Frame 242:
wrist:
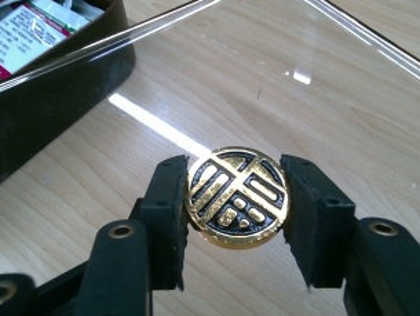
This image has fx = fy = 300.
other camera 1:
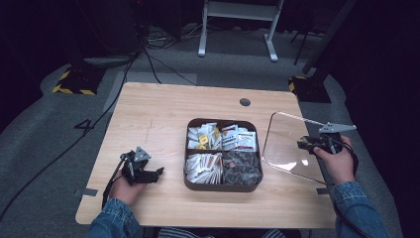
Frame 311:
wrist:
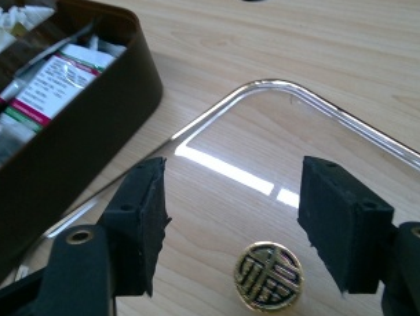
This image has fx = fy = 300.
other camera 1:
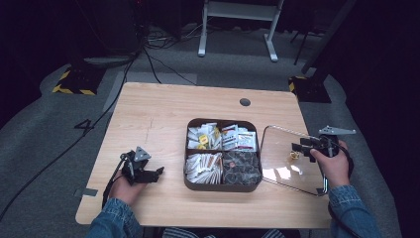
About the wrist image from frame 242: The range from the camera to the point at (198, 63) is 26 centimeters.
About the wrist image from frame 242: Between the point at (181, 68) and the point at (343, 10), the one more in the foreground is the point at (181, 68).
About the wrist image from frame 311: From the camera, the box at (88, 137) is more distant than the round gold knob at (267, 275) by 6 centimeters.
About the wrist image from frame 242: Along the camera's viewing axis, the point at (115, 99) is 24 centimeters out.
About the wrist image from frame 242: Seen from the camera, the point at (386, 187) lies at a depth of 21 centimeters.
